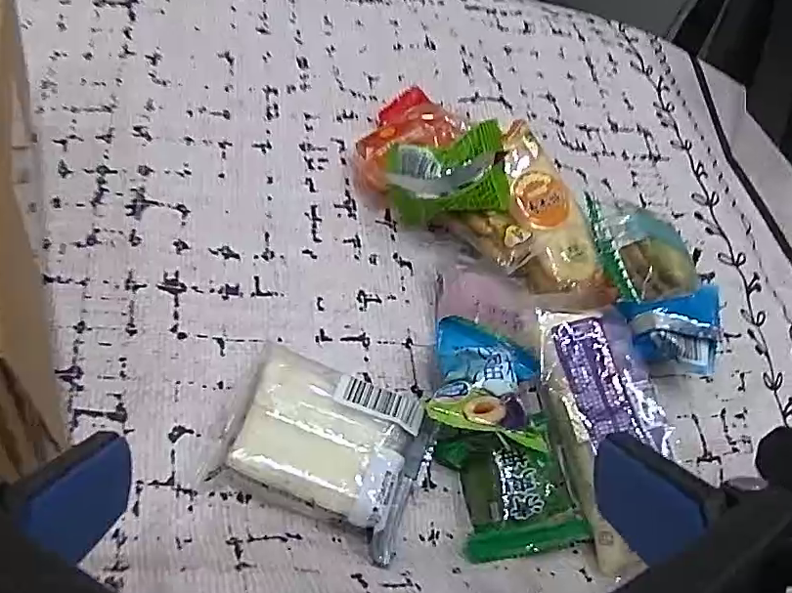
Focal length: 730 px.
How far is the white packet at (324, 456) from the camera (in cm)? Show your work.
Physical size ≈ 5.3 cm
Endpoints: (306, 507), (354, 373)
Size in pixels = √((354 − 306)² + (507 − 373)²) = 142 px
Depth = focal length × physical size ÷ size in pixels = 730 × 5.3 ÷ 142 = 27.2 cm
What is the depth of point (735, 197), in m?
0.433
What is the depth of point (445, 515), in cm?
28.2
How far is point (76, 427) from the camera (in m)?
0.255
